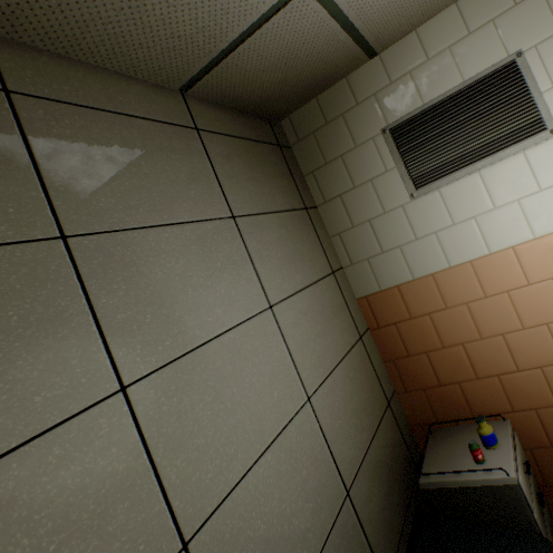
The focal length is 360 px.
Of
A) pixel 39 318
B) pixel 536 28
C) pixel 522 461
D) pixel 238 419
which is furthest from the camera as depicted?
pixel 522 461

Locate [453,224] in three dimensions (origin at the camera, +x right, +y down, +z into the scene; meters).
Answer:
(1.13, -0.33, 2.16)

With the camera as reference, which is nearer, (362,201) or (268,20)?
(268,20)

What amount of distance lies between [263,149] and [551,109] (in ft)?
5.48

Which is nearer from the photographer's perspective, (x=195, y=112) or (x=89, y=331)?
(x=89, y=331)

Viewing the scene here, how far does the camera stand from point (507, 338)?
84.5 inches

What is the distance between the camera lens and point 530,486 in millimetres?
1912

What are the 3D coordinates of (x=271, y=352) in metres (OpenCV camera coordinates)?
(-0.02, 0.35, 1.70)

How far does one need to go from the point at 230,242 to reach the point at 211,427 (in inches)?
31.3

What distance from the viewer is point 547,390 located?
2099 millimetres

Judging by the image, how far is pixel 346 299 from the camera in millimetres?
2492

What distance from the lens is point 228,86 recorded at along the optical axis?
1894 mm

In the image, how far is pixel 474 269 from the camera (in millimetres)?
2155

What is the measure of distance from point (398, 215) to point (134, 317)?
70.0 inches

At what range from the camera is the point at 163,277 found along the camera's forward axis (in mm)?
1366

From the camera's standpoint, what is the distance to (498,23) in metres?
1.79

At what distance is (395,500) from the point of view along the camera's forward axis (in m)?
2.12

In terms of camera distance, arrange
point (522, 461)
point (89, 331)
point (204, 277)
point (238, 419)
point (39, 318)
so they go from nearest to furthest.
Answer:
point (39, 318) < point (89, 331) < point (238, 419) < point (204, 277) < point (522, 461)

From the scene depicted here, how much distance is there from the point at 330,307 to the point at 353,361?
376mm

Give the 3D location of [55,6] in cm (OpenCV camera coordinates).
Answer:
(-69, -86, 112)

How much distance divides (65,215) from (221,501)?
3.44 ft

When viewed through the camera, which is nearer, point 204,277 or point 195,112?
point 204,277

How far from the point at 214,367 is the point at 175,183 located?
0.79 meters
